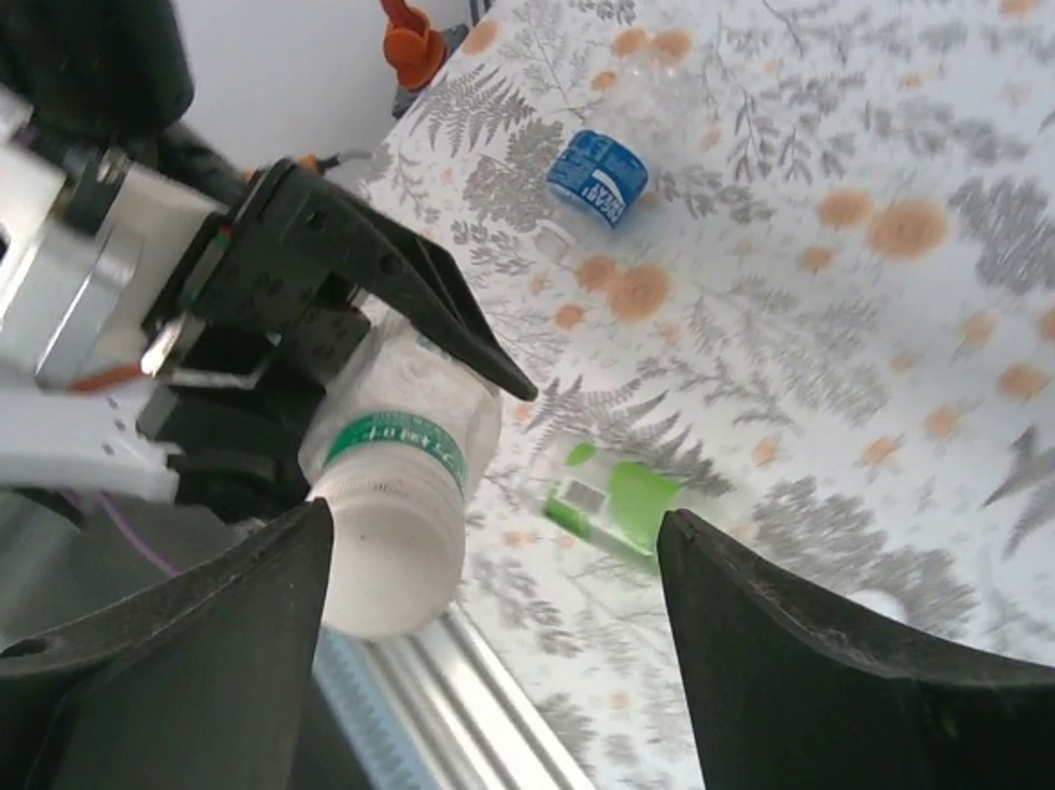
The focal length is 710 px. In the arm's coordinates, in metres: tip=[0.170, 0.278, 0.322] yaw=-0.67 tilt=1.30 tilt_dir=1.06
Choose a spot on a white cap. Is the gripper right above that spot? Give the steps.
White cap: at (397, 504)
Where the gripper would land: (786, 646)
Error right in the picture ≈ -0.021 m
Error up in the picture ≈ 0.006 m
Picture right, in the arm's axes = (cos(yaw), sin(yaw)) = (cos(-0.67), sin(-0.67)) = (0.784, -0.621)
Picture up, in the arm's axes = (-sin(yaw), cos(yaw)) = (0.621, 0.784)
Move = error right * picture right + error up * picture up = -0.021 * (0.784, -0.621) + 0.006 * (0.621, 0.784) = (-0.013, 0.018) m
New position = tip + move = (0.170, 0.278) + (-0.013, 0.018) = (0.157, 0.296) m
Distance to move = sqrt((-0.013)^2 + 0.018^2) = 0.022 m
Lined up (within 0.02 m)? 0.022 >= 0.02, so no
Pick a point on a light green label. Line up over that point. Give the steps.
Light green label: at (381, 428)
Where the gripper would land: (786, 646)
Error right in the picture ≈ -0.044 m
Error up in the picture ≈ 0.036 m
Picture right, in the arm's axes = (cos(yaw), sin(yaw)) = (cos(-0.67), sin(-0.67)) = (0.784, -0.621)
Picture up, in the arm's axes = (-sin(yaw), cos(yaw)) = (0.621, 0.784)
Move = error right * picture right + error up * picture up = -0.044 * (0.784, -0.621) + 0.036 * (0.621, 0.784) = (-0.012, 0.056) m
New position = tip + move = (0.170, 0.278) + (-0.012, 0.056) = (0.158, 0.334) m
Distance to move = sqrt((-0.012)^2 + 0.056^2) = 0.057 m
Lined up to begin with (within 0.02 m)? 0.057 >= 0.02, so no
